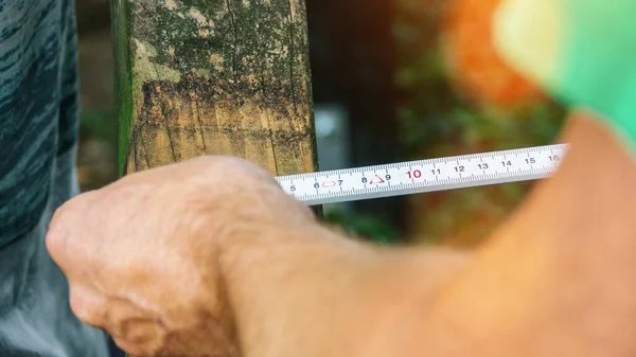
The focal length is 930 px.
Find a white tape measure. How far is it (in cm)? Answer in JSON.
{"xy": [425, 176], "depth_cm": 38.7}
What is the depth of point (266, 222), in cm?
25.2
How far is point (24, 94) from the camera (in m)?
0.386
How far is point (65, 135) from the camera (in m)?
0.437
